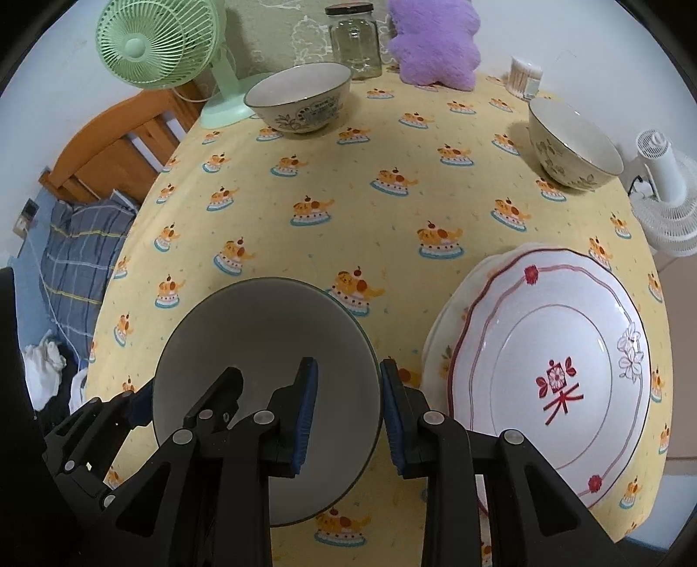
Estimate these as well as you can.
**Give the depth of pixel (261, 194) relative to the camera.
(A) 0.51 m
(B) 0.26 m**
B

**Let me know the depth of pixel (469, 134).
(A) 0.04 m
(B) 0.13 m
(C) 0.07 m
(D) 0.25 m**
D

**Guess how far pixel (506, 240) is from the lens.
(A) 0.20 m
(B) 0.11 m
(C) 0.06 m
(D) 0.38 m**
A

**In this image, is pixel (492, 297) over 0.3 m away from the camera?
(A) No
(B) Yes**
A

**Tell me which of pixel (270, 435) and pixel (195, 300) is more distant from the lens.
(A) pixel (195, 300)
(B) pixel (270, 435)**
A

